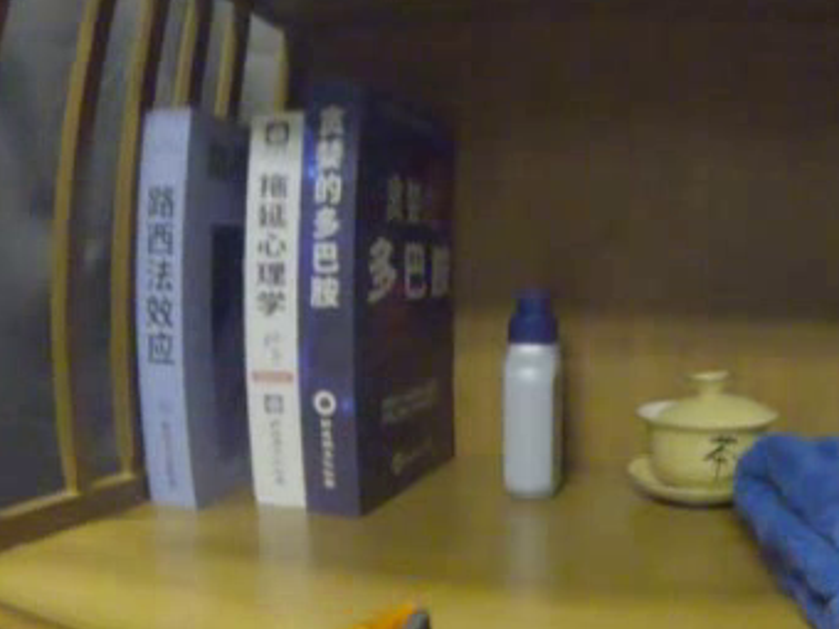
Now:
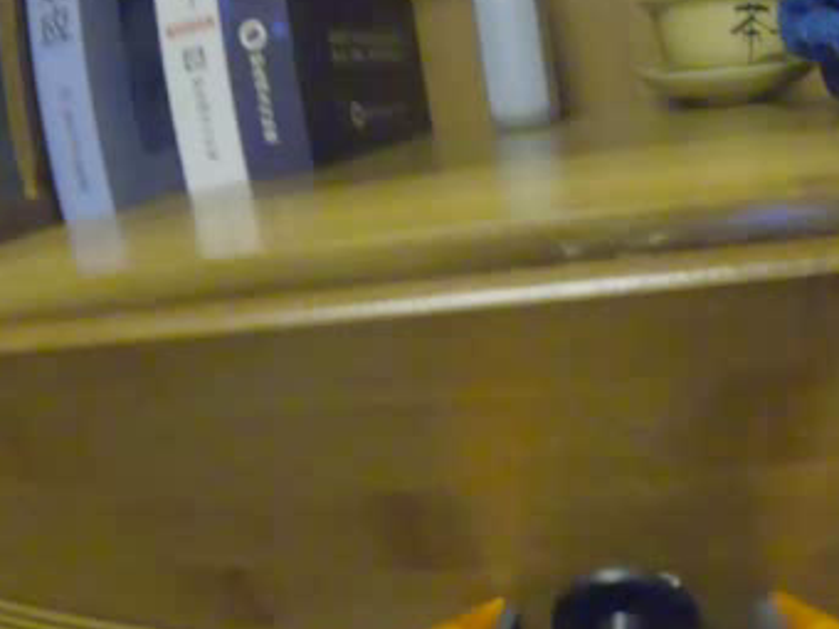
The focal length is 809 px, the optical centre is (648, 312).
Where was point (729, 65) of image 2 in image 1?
[697, 486]
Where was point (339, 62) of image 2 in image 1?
[388, 422]
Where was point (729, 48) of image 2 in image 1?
[700, 470]
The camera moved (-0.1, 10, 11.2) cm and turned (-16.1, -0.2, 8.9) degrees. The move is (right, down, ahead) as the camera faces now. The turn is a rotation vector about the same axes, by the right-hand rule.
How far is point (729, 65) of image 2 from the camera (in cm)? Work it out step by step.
In image 1: (697, 486)
Lens distortion: too large to triangulate
Estimated depth ≈ 34.8 cm
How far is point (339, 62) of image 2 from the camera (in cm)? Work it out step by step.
In image 1: (388, 422)
Lens distortion: too large to triangulate
Estimated depth ≈ 34.1 cm
